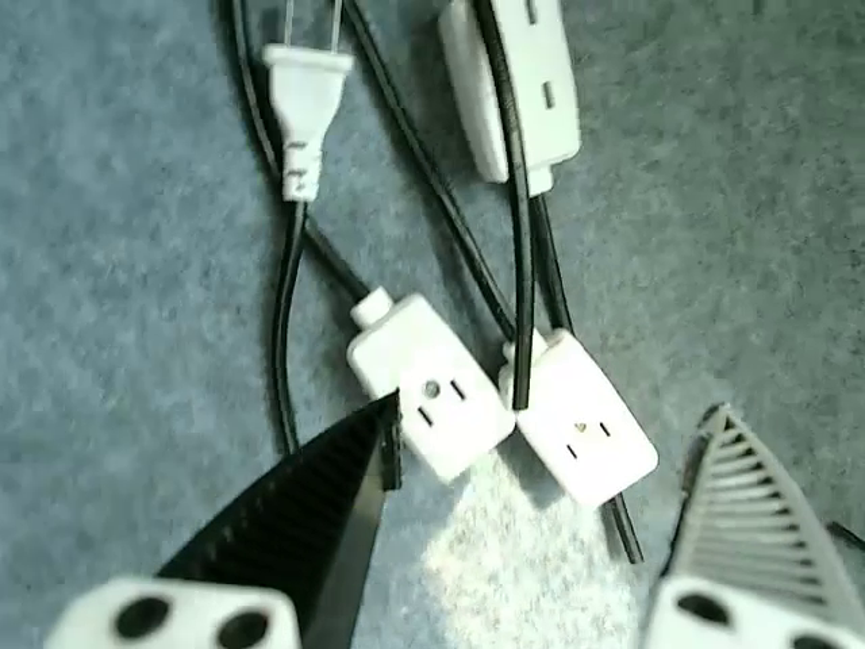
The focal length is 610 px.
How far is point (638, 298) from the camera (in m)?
0.208
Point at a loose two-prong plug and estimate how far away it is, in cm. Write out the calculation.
Position in the image: (304, 102)
Endpoints: (270, 92), (337, 110)
Span in the image = sqrt((337 - 270)**2 + (110 - 92)**2) = 69 px
True span ~ 1.8 cm
Depth = focal length * true span / span in the image = 610 * 1.8 / 69 = 15.9 cm
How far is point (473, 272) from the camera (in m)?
0.195
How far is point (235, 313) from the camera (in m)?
0.190
